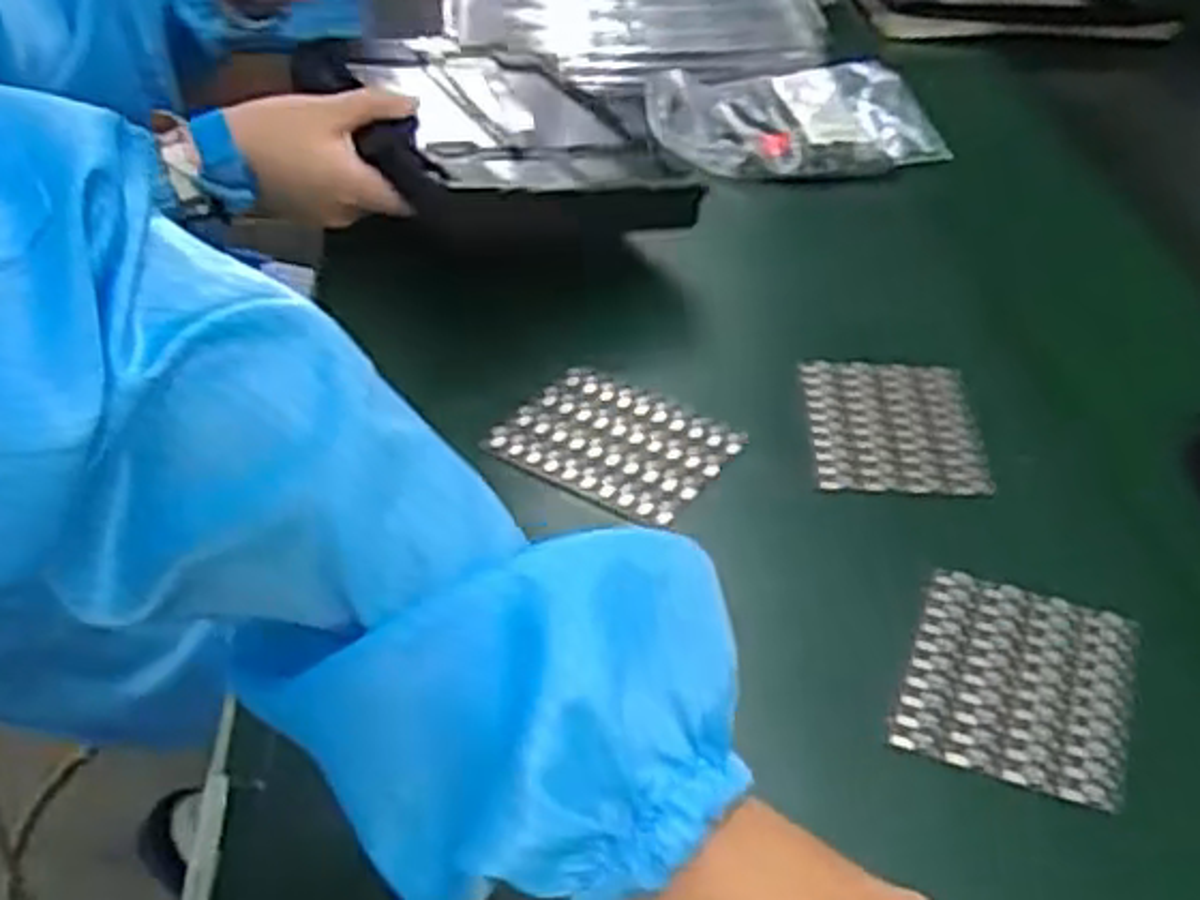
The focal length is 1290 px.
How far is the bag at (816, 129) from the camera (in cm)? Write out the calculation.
Edges: (650, 129), (928, 116)
Physical span ≈ 18.8 cm
Span in pixels = √((928 - 650)² + (129 - 116)²) = 278 px
Distance = focal length · physical span / span in pixels = 1290 · 18.8 / 278 = 87.2 cm
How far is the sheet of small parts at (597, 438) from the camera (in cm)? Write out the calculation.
Edges: (481, 447), (745, 437)
Physical span ≈ 12.4 cm
Span in pixels = √((745 - 481)² + (447 - 437)²) = 264 px
Distance = focal length · physical span / span in pixels = 1290 · 12.4 / 264 = 60.6 cm
